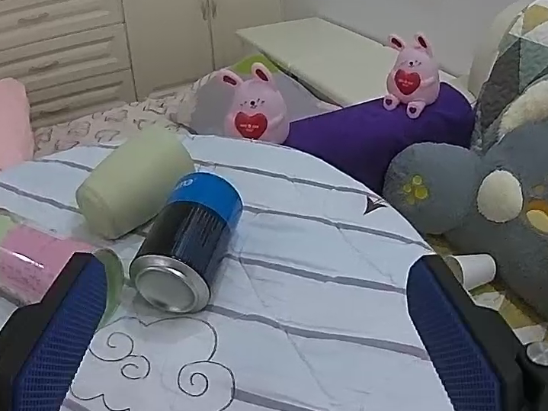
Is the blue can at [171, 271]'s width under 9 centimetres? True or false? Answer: true
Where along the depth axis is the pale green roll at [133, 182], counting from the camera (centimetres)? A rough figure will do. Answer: Depth: 42 centimetres.
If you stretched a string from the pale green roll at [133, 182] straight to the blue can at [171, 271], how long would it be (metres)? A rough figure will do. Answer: About 0.13 metres.
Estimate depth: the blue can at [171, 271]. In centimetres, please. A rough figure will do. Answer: Looks like 33 centimetres.
